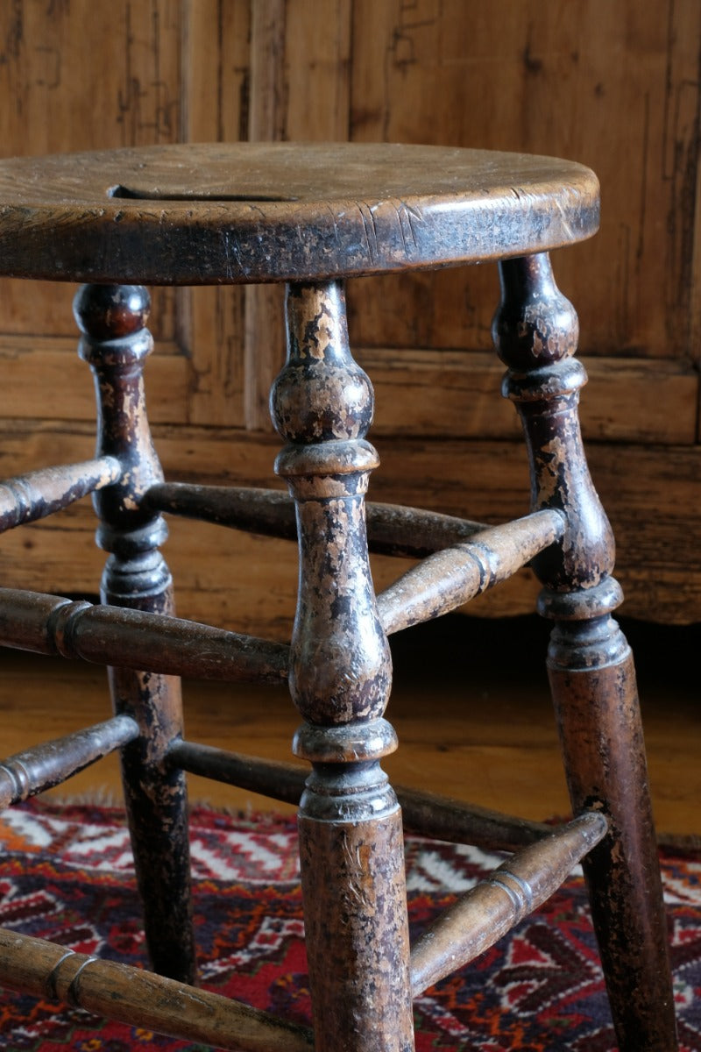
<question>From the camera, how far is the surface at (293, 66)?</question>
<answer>approx. 1.60 metres</answer>
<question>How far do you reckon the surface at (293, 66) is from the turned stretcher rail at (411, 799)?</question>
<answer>approx. 0.64 metres</answer>
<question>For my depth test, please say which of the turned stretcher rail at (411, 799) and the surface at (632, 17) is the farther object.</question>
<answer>the surface at (632, 17)</answer>
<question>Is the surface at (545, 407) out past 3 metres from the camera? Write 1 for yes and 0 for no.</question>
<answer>0</answer>
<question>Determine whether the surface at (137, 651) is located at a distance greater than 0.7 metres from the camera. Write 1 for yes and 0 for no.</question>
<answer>1</answer>
